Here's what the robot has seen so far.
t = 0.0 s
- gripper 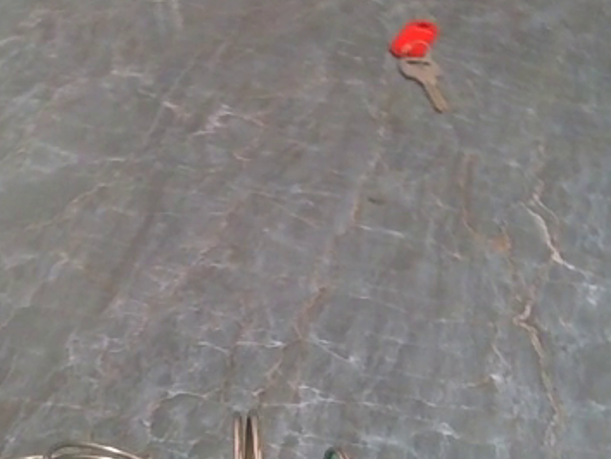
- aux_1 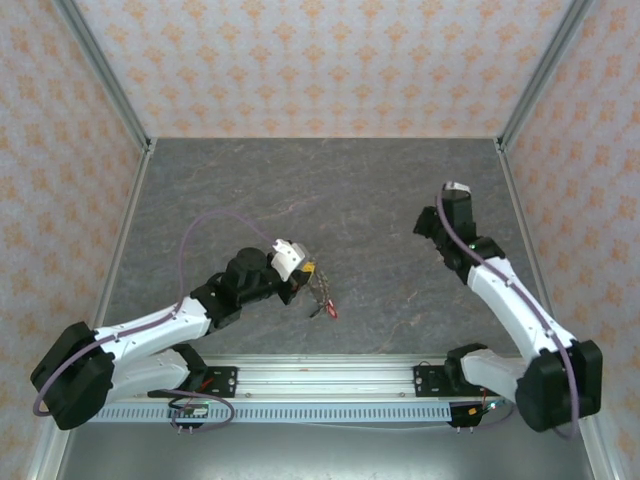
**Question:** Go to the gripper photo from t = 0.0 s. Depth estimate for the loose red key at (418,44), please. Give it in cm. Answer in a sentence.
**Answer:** Relative to the camera, the loose red key at (418,44) sits at a depth of 45.2 cm.

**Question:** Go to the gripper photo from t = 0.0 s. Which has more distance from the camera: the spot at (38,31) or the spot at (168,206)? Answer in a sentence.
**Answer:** Comparing how far the spot at (168,206) and the spot at (38,31) are from the camera, the farther is the spot at (38,31).

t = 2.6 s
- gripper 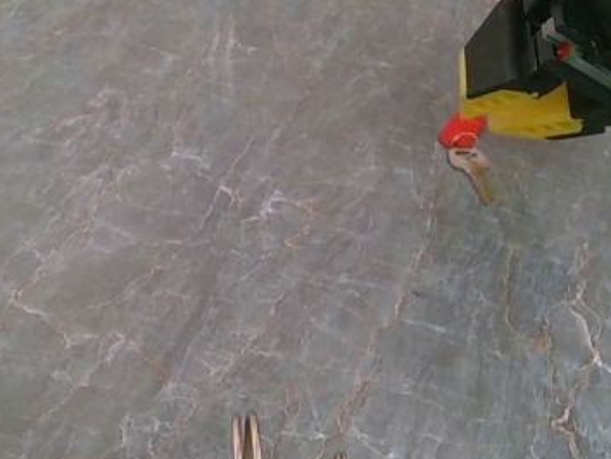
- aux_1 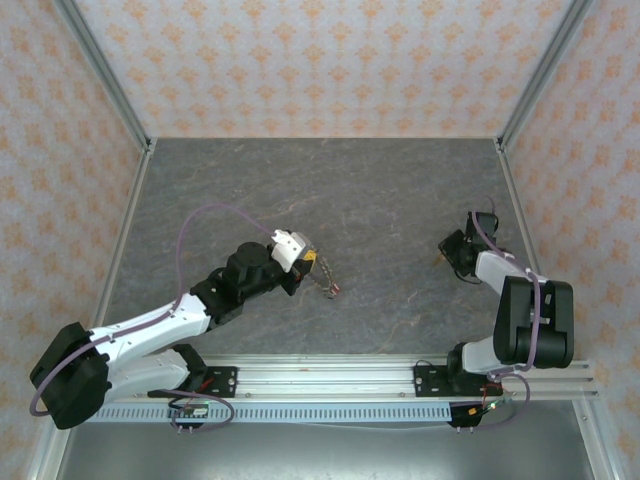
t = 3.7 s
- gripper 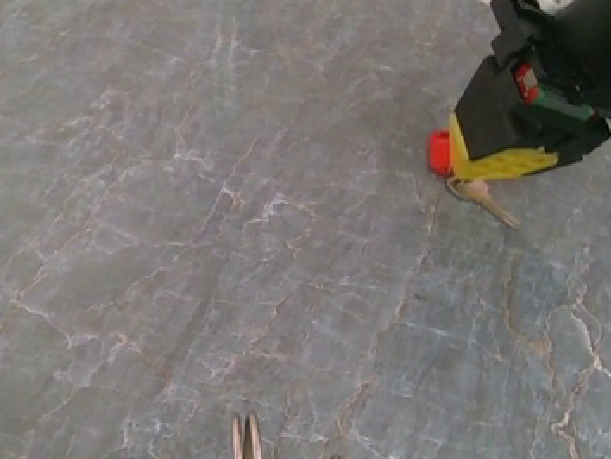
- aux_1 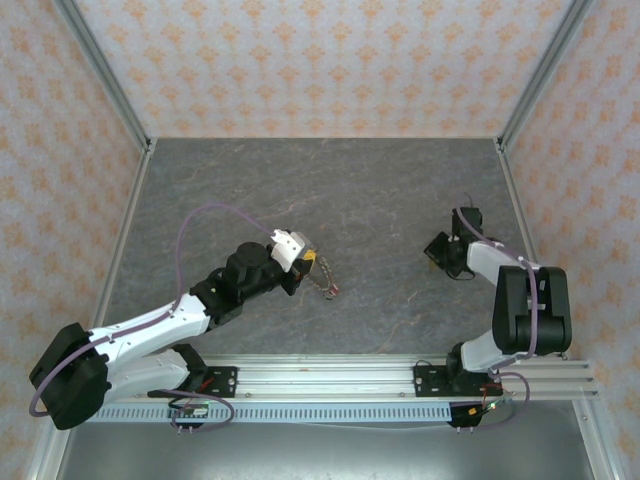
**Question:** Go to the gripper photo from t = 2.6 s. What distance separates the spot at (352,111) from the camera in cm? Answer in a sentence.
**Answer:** From the lens, the spot at (352,111) is about 48.4 cm away.

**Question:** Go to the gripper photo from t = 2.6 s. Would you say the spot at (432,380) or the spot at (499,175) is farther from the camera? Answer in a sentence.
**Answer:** Depth comparison of the spot at (432,380) and the spot at (499,175): the farther is the spot at (499,175).

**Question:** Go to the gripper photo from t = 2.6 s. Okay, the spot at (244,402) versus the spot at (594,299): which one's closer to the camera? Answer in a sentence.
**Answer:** Depth-wise, of the spot at (244,402) and the spot at (594,299), the nearer is the spot at (244,402).

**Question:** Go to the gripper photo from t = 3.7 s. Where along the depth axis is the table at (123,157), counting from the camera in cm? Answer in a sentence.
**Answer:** Relative to the camera, the table at (123,157) sits at a depth of 42.2 cm.

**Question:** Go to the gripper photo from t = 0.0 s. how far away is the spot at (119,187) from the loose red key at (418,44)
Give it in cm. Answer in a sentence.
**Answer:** The segment joining the loose red key at (418,44) and the spot at (119,187) has a length of 22.3 cm.

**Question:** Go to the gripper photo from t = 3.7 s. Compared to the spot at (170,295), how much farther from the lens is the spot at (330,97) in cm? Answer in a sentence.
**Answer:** The spot at (330,97) sits deeper in the scene than the spot at (170,295), by 15.6 cm.

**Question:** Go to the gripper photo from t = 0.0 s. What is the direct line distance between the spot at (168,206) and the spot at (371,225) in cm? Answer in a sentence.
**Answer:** The vector from the spot at (168,206) to the spot at (371,225) has a length of 10.0 cm.

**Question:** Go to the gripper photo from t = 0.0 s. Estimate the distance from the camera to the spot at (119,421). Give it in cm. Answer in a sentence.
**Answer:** The spot at (119,421) has a depth from the camera of 24.7 cm.

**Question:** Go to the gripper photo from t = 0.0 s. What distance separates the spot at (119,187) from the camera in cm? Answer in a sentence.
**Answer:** In camera coordinates, the spot at (119,187) has a depth of 33.5 cm.

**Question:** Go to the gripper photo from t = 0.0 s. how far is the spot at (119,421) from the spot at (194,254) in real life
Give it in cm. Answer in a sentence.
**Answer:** The real-world distance between the spot at (194,254) and the spot at (119,421) is approximately 9.0 cm.

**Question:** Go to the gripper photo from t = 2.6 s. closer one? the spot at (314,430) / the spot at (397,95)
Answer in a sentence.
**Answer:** Of the spot at (314,430) and the spot at (397,95), the one in front from the camera's view is the spot at (314,430).

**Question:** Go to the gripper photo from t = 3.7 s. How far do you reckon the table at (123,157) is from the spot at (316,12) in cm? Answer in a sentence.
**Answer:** The segment joining the table at (123,157) and the spot at (316,12) has a length of 25.3 cm.

